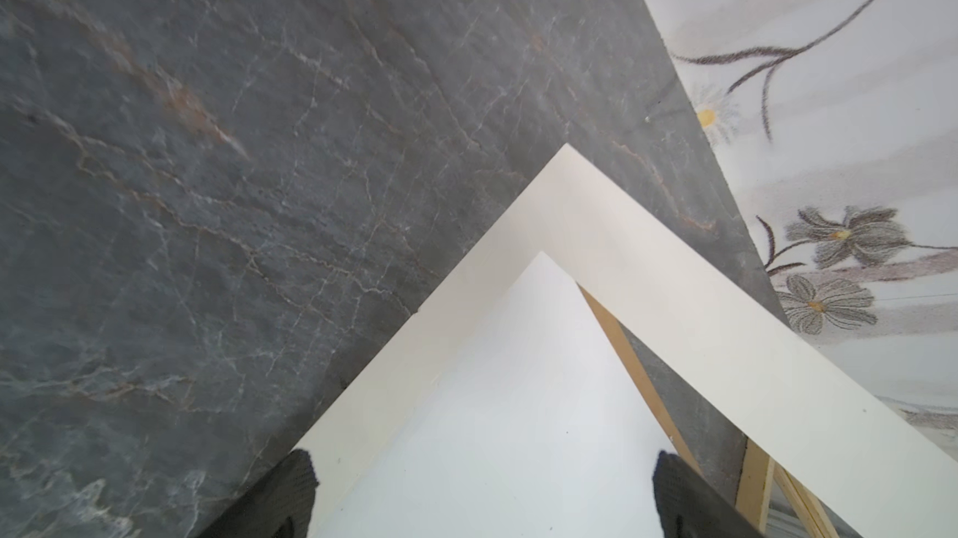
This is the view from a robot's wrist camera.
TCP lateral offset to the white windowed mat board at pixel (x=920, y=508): 7.8 inches right
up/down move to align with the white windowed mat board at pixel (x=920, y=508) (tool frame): 3.2 inches down
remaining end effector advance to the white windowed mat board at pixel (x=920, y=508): 1.5 inches
